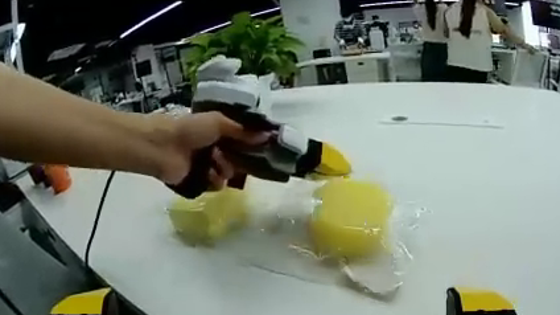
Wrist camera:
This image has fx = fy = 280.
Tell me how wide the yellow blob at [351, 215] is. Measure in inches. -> approx. 2.8 inches
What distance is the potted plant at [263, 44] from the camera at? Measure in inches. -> approx. 29.2 inches
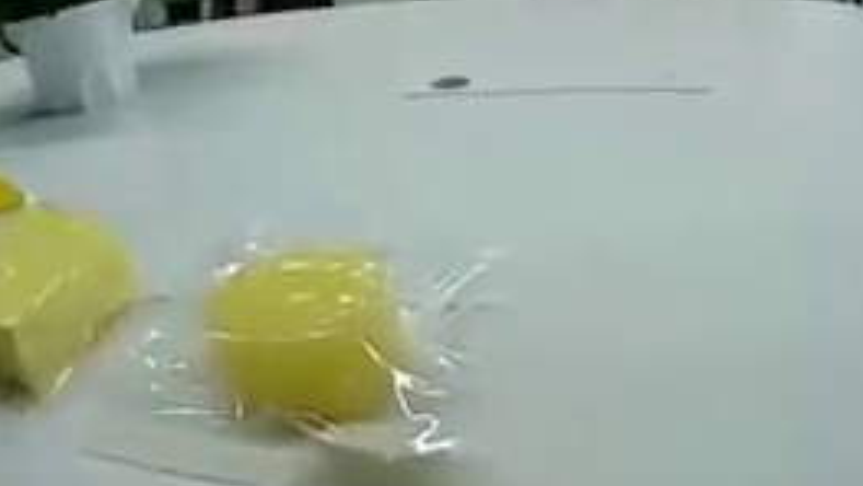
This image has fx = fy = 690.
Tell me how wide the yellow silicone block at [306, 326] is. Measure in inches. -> approx. 2.9 inches
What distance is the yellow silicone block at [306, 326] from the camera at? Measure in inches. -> approx. 10.0 inches
